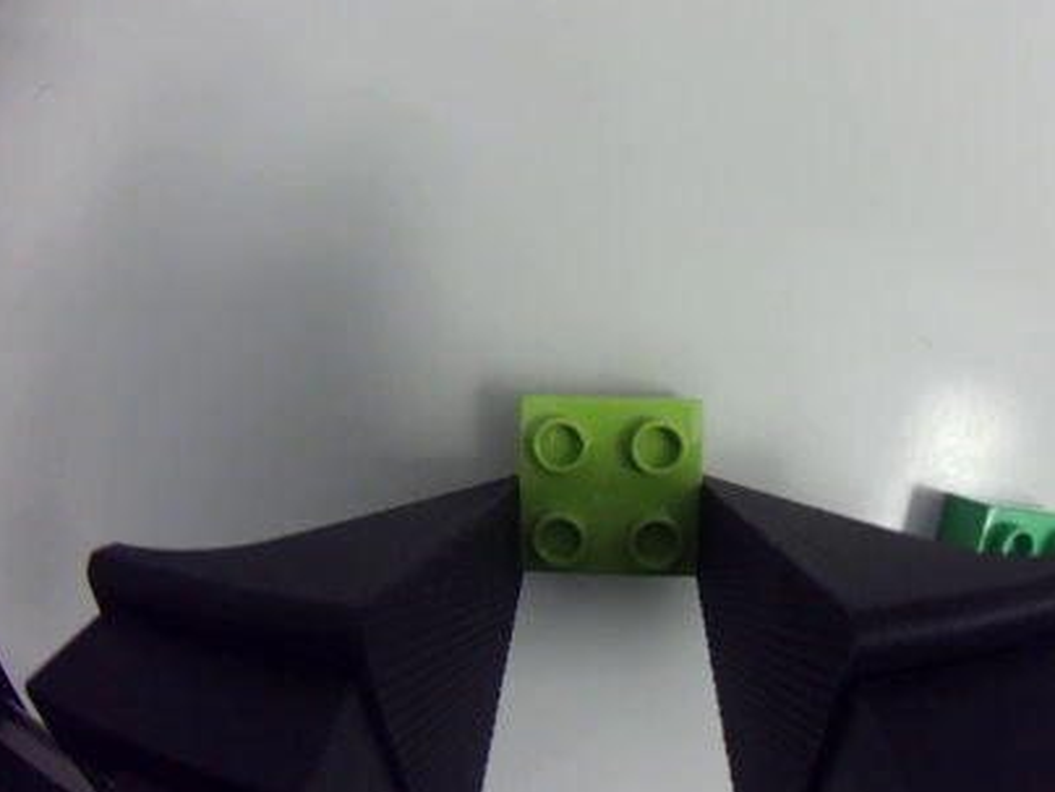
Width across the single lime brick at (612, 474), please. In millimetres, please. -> 32 millimetres.
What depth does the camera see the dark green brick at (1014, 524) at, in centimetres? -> 9.1 centimetres.
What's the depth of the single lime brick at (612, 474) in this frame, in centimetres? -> 10.2 centimetres.
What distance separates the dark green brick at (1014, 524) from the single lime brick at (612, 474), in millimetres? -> 79 millimetres.
